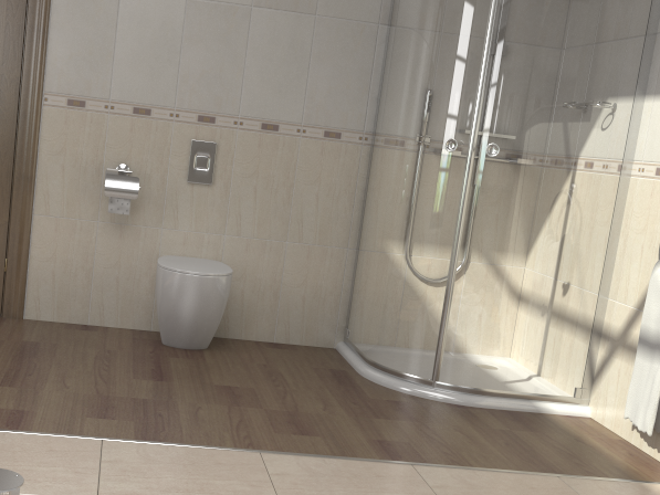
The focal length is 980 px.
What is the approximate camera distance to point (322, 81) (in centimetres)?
469

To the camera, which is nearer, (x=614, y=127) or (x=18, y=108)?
(x=614, y=127)

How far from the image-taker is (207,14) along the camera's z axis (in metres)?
4.54

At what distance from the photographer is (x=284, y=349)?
4676 mm

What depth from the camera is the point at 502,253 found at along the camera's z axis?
160 inches

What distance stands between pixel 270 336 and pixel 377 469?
5.82 feet

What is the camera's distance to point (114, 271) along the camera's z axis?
4.60 m

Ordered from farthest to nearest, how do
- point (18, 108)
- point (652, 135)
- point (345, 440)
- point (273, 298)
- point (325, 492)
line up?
point (273, 298) → point (18, 108) → point (652, 135) → point (345, 440) → point (325, 492)

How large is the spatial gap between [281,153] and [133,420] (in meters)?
1.85

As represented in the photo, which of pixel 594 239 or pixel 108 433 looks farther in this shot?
pixel 594 239

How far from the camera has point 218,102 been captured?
460 centimetres

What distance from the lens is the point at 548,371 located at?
416 centimetres

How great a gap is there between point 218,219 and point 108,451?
1.95 meters

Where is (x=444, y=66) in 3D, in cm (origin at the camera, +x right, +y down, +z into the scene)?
(46, -73, 409)

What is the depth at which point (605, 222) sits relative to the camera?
4117 millimetres

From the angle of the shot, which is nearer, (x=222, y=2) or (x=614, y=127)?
(x=614, y=127)

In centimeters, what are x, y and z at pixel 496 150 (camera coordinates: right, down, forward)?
(65, -38, 397)

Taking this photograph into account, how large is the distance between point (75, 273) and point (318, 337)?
1226 mm

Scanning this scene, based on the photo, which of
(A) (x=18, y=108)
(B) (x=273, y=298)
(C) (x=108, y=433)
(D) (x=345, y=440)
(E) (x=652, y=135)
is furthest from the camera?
(B) (x=273, y=298)

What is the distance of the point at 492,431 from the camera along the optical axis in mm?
3741

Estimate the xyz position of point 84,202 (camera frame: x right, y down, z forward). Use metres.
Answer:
(-1.15, -0.21, 4.53)

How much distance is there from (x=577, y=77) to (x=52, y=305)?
253cm

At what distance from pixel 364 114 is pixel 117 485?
2.60 metres
